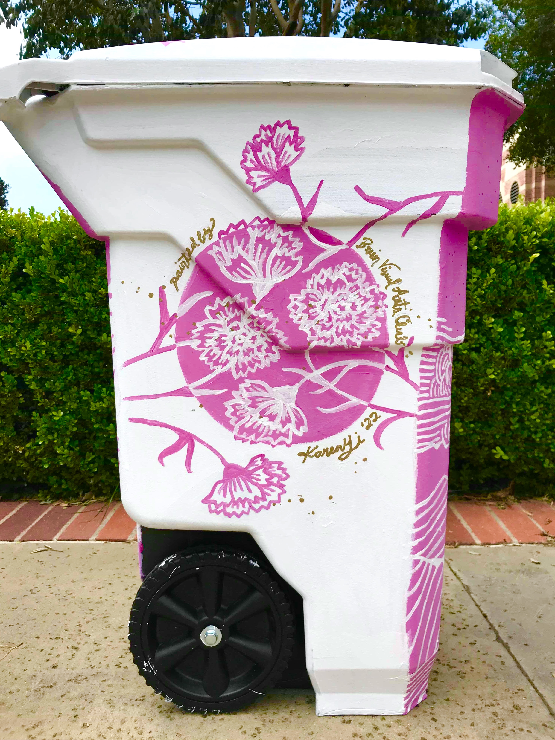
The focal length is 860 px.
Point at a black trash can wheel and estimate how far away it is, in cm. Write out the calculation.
Location: (210, 629)
Edges: (144, 583), (278, 676)
Apparent span = √((278 - 144)² + (676 - 583)²) = 163 px
True span ≈ 26.0 cm
Distance = focal length × true span / apparent span = 860 × 26.0 / 163 = 137.2 cm
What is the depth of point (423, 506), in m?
1.334
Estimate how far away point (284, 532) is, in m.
1.319
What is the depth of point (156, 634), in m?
1.388
